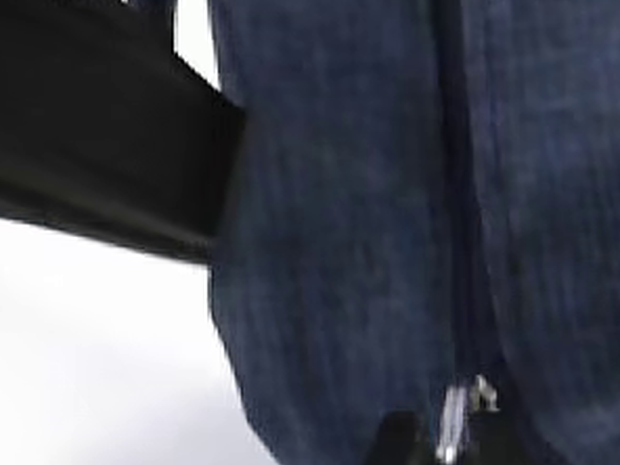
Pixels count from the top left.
| closest to lens, pixel 206,319 or pixel 80,185 | Pixel 80,185 |
| distance from camera to pixel 97,133 | 18.1 cm |
| camera-to-pixel 403,440 distance | 10.7 cm |
| depth to pixel 407,461 | 10.1 cm |
| camera range to pixel 36,430 | 38.4 cm |
| distance camera to pixel 112,453 | 37.0 cm |
